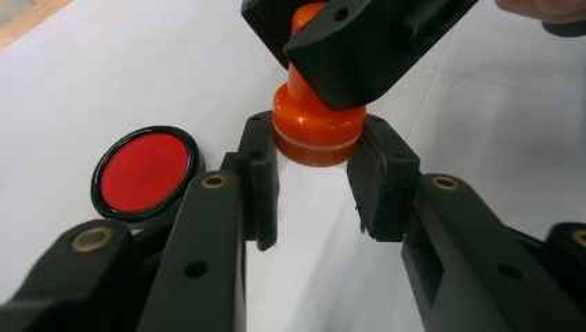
range to the red disc at x=145, y=169 = 0.184 m
the red disc at x=145, y=169 aperture needed = 0.056 m
camera depth of the orange cap at x=318, y=132 = 0.081 m
